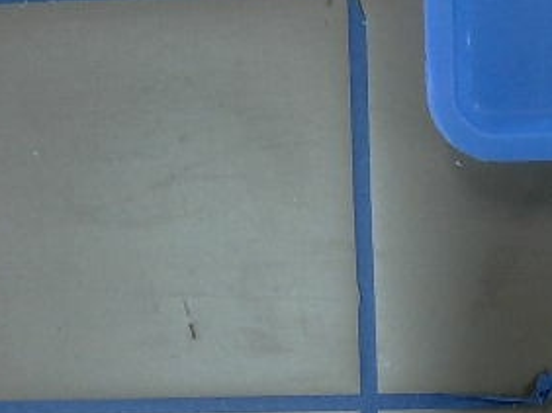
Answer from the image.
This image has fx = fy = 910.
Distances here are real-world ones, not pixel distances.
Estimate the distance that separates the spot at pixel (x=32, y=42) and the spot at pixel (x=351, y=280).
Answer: 227 mm or so.
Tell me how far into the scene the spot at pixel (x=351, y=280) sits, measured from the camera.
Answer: Maybe 528 mm.
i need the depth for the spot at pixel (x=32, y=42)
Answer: About 537 mm from the camera.
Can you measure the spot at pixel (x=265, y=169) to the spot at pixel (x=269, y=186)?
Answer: Roughly 10 mm.
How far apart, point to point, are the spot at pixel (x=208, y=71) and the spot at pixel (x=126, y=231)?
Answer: That's roughly 105 mm.
